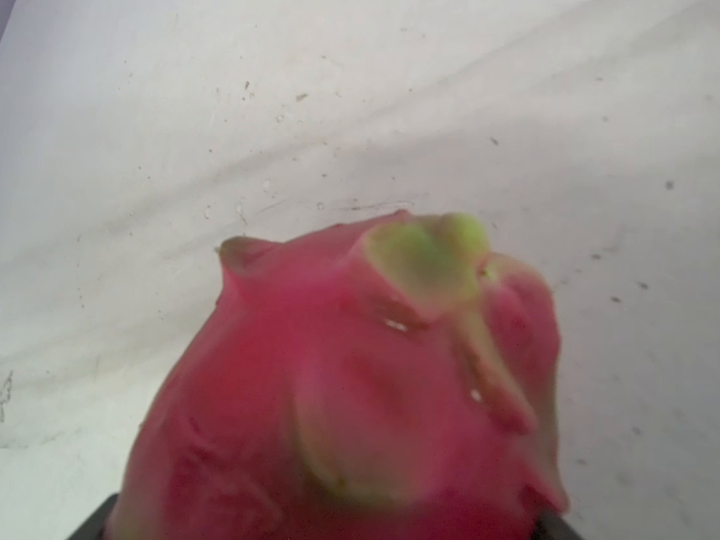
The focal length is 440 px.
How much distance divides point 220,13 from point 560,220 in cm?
20.3

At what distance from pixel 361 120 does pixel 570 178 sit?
80 mm

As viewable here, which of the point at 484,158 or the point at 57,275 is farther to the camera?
the point at 57,275

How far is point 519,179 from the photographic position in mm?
149

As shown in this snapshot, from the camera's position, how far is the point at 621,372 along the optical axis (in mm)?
127

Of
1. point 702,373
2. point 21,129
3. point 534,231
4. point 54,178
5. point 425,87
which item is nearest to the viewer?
point 702,373

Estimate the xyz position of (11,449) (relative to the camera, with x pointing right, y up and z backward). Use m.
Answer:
(-0.187, -0.090, -0.215)

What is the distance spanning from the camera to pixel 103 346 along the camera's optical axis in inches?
8.12

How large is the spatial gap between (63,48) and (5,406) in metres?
0.234

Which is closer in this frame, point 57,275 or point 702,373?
point 702,373

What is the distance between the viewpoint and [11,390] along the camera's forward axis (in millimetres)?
226

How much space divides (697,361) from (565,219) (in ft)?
0.157

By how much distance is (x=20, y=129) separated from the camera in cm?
29.5

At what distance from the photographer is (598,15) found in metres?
0.152

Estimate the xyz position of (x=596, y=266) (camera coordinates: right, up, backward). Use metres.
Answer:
(0.068, 0.001, -0.135)

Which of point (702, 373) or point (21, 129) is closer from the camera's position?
point (702, 373)

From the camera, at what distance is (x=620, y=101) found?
5.64 inches

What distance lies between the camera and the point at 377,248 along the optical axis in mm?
77

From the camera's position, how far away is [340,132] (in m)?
0.181

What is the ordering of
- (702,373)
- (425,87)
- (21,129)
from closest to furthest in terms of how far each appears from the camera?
(702,373) → (425,87) → (21,129)

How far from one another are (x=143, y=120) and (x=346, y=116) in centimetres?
13.2

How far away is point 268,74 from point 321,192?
0.071m

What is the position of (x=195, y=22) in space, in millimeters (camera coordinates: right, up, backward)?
(-95, 132, -239)
